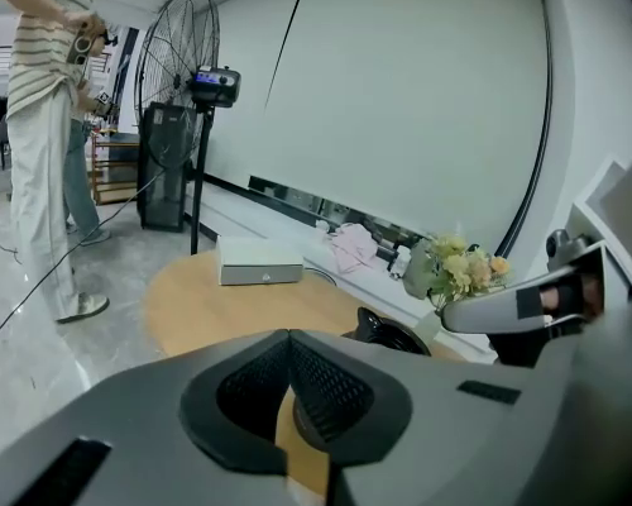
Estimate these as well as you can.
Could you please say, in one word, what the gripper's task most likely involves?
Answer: Manipulation
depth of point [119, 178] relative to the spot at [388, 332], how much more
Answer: Approximately 1.21 meters.
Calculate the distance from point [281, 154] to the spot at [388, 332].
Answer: Approximately 1.30 meters.
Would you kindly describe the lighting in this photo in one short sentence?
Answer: The room is brightly and fairly evenly lit.
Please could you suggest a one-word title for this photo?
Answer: Workspace
